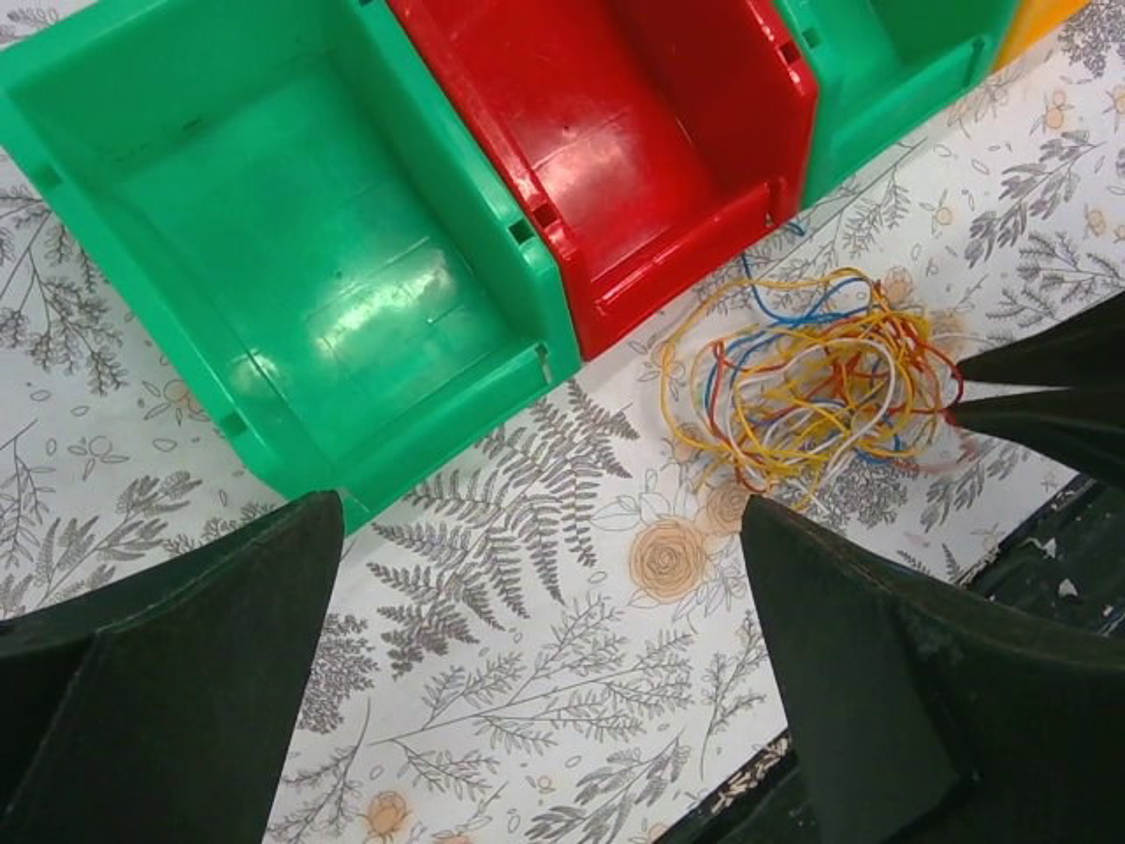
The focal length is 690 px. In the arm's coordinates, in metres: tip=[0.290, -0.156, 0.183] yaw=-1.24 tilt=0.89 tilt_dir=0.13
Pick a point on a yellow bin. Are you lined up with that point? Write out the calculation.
Yellow bin: at (1025, 30)
Where the gripper would land if lowered vertically: (460, 465)
Offset right in the picture ≈ 0.252 m
Offset up in the picture ≈ 0.198 m
Picture right, in the arm's axes = (cos(yaw), sin(yaw)) = (cos(-1.24), sin(-1.24)) = (0.325, -0.946)
Picture up, in the arm's axes = (-sin(yaw), cos(yaw)) = (0.946, 0.325)
Move = offset right × picture right + offset up × picture up = 0.252 × (0.325, -0.946) + 0.198 × (0.946, 0.325) = (0.269, -0.174) m
Target = tip + move = (0.290, -0.156) + (0.269, -0.174) = (0.559, -0.330) m
Distance to move = √(0.269² + (-0.174)²) = 0.320 m
Lined up (within 0.02 m)? 0.320 ≥ 0.02, so no
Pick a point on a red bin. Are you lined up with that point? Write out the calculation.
Red bin: at (645, 123)
Where the gripper would land if lowered vertically: (460, 465)
Offset right in the picture ≈ 0.084 m
Offset up in the picture ≈ 0.156 m
Picture right, in the arm's axes = (cos(yaw), sin(yaw)) = (cos(-1.24), sin(-1.24)) = (0.325, -0.946)
Picture up, in the arm's axes = (-sin(yaw), cos(yaw)) = (0.946, 0.325)
Move = offset right × picture right + offset up × picture up = 0.084 × (0.325, -0.946) + 0.156 × (0.946, 0.325) = (0.175, -0.029) m
Target = tip + move = (0.290, -0.156) + (0.175, -0.029) = (0.465, -0.185) m
Distance to move = √(0.175² + (-0.029)²) = 0.177 m
Lined up (within 0.02 m)? 0.177 ≥ 0.02, so no
